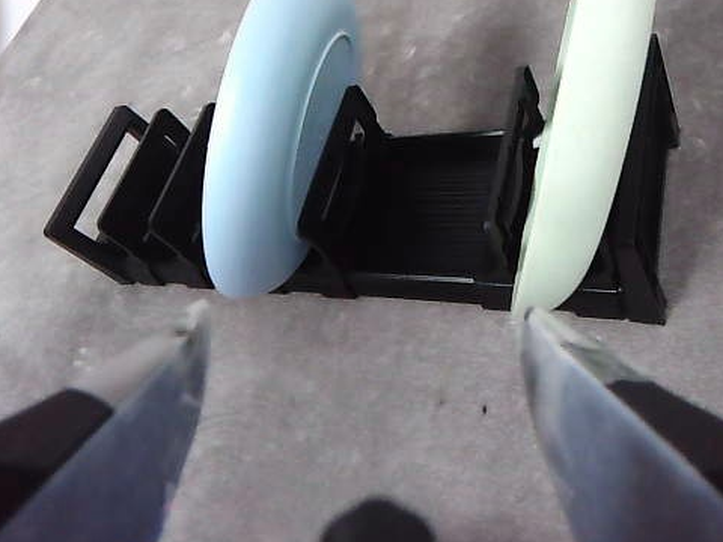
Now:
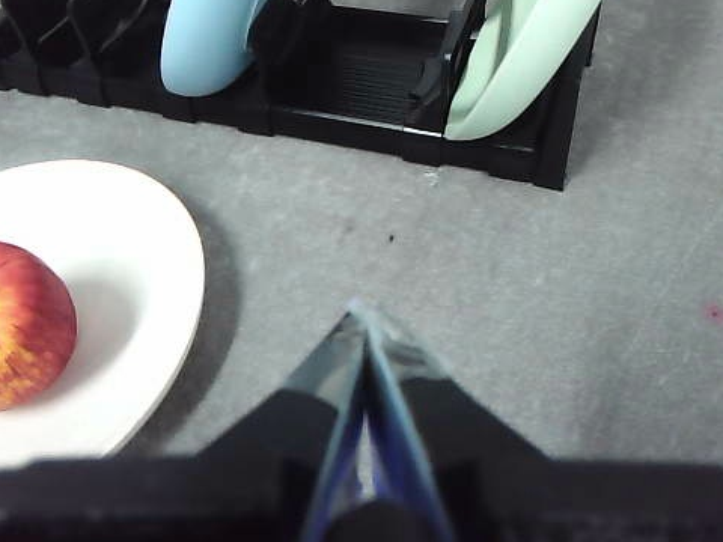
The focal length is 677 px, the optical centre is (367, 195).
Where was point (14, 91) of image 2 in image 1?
[137, 283]
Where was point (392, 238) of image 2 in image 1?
[485, 409]
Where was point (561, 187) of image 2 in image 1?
[662, 320]
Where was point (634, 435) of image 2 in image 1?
out of view
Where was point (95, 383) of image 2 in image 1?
out of view
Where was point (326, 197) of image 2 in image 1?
[414, 365]
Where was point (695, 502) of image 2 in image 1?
on the gripper
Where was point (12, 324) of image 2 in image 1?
out of view
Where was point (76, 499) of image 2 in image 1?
on the gripper
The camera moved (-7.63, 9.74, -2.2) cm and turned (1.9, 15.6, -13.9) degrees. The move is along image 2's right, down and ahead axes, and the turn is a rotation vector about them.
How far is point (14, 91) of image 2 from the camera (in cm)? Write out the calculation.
Match in image 1: (137, 283)
Lens distortion: small
Without the rotation = (137, 283) rotated by (-1.9, -15.6, 13.9) degrees = (-116, 229)
Disparity in y = 229 − 91 = 138 px
Pixels from centre = 229 − 195 = 34 px
Depth = (focal length × move down − pixels from centre × move ahead) ÷ disparity = (677 × 9.74 − 34 × (-2.2)) ÷ 138 = (6593.98 − (-74.8)) ÷ 138 = 6668.78 ÷ 138 = 48.3 cm
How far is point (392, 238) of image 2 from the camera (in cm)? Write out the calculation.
Match in image 1: (485, 409)
Lens distortion: small
Without the rotation = (485, 409) rotated by (-1.9, -15.6, 13.9) degrees = (243, 434)
Disparity in y = 434 − 238 = 196 px
Pixels from centre = 434 − 195 = 239 px
Depth = (focal length × move down − pixels from centre × move ahead) ÷ disparity = (677 × 9.74 − 239 × (-2.2)) ÷ 196 = (6593.98 − (-525.8)) ÷ 196 = 7119.78 ÷ 196 = 36.3 cm
